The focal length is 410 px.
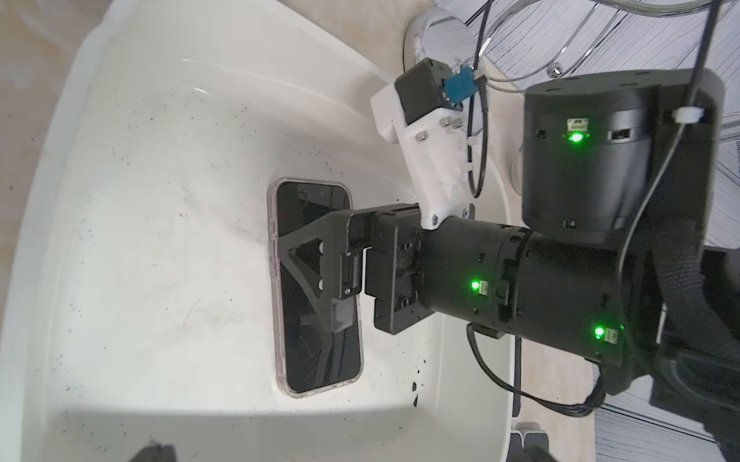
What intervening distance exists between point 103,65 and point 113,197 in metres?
0.08

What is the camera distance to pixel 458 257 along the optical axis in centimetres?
21.8

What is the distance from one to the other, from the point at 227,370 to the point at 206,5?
0.20 meters

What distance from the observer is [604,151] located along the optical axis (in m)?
0.16

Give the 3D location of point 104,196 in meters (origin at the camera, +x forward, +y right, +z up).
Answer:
(0.213, -0.148, 0.018)

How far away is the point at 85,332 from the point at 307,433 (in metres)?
0.17

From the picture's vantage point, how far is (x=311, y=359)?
0.30m

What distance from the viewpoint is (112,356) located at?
0.21 meters

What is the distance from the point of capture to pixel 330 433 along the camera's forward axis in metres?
0.32

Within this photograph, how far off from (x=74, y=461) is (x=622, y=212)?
0.27m

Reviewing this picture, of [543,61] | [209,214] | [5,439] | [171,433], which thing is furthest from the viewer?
[543,61]

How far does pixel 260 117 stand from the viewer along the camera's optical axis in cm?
29.7

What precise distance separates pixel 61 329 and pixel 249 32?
0.588 ft

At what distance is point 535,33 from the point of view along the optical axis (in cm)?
56.5

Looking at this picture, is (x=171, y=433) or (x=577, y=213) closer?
(x=577, y=213)

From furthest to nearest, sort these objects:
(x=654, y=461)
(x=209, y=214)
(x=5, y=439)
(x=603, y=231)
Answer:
(x=654, y=461) → (x=209, y=214) → (x=603, y=231) → (x=5, y=439)

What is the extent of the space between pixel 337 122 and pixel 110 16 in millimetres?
189

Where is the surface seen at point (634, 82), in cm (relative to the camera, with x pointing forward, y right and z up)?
(16.0, 9.6, 5.1)

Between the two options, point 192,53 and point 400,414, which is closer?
point 192,53

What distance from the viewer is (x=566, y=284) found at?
0.19m

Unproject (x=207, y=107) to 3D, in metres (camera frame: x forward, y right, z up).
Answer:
(0.266, -0.111, 0.078)

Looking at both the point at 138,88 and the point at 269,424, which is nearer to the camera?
the point at 138,88

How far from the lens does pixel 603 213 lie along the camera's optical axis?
0.17 meters
